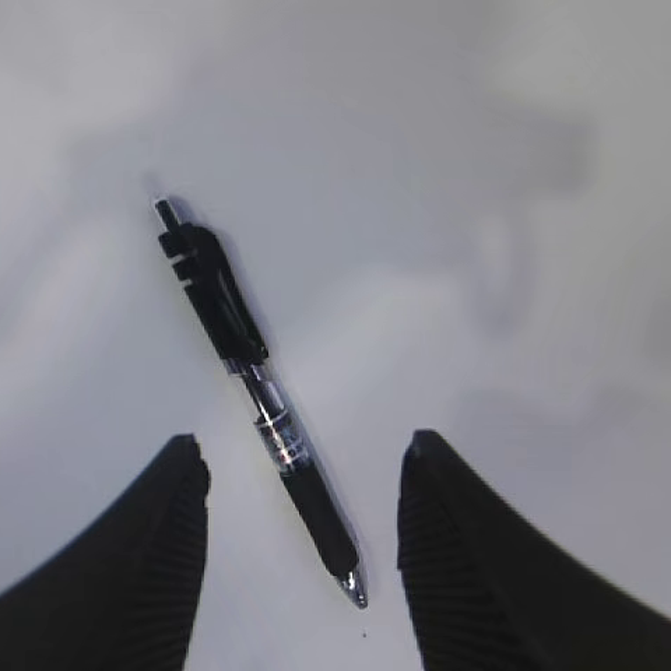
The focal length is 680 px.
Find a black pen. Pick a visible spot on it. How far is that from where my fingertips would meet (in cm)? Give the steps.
Where the fingertips would meet: at (300, 452), depth ≈ 12.1 cm
Black pen: at (189, 245), depth ≈ 20.7 cm
Forward = object depth − fingertip depth = 20.7 − 12.1 = 8.6 cm
Right of the fingertips ≈ -3.4 cm
Down from the fingertips ≈ -4.5 cm
Total distance = √(forward² + right² + down²) = √(8.6² + (-3.4)² + (-4.5)²) = 10.3 cm
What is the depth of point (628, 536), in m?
0.242
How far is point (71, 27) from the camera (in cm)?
20.4
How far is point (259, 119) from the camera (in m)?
0.212
